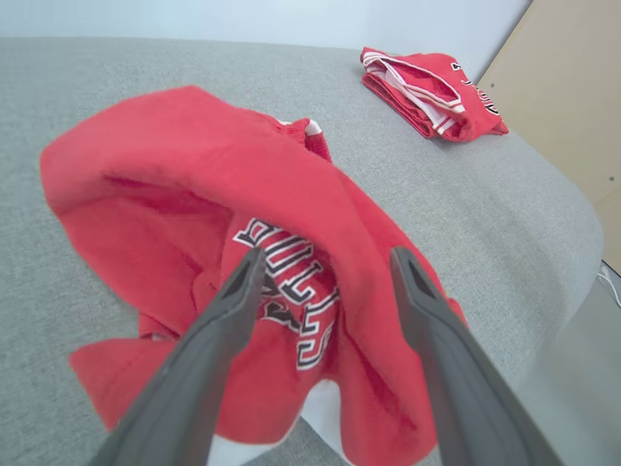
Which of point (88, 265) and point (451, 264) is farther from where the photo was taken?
point (451, 264)

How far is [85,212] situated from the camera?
14.5 cm

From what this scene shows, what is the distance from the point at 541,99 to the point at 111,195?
113.5 centimetres

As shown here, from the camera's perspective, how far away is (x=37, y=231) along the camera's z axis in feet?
0.53

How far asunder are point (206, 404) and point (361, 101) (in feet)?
1.18

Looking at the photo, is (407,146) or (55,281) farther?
(407,146)

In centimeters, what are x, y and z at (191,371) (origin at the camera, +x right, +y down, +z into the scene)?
(-2.4, 2.8, 6.4)

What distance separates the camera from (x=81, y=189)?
5.17 inches

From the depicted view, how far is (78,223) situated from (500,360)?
275 millimetres

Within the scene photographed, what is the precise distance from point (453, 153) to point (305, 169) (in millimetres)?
298

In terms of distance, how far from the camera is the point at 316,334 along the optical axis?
10.7cm

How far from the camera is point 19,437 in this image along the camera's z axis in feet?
0.38

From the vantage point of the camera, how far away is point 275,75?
335mm

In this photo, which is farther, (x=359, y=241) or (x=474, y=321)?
(x=474, y=321)

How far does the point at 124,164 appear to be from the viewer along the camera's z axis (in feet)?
0.39

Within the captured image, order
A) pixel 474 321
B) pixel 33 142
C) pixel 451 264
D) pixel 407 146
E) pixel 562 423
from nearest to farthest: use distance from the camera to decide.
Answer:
pixel 33 142 → pixel 474 321 → pixel 451 264 → pixel 407 146 → pixel 562 423

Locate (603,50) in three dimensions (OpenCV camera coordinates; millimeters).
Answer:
(746, -467, 737)

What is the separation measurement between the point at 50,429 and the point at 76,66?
0.26 metres

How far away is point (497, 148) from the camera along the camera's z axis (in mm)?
413

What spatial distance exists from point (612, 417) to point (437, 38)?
946mm

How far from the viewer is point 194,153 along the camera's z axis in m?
0.11

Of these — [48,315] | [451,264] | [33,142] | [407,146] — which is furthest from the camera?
[407,146]

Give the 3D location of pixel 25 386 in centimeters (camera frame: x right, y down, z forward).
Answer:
(-11.7, 6.3, 12.5)
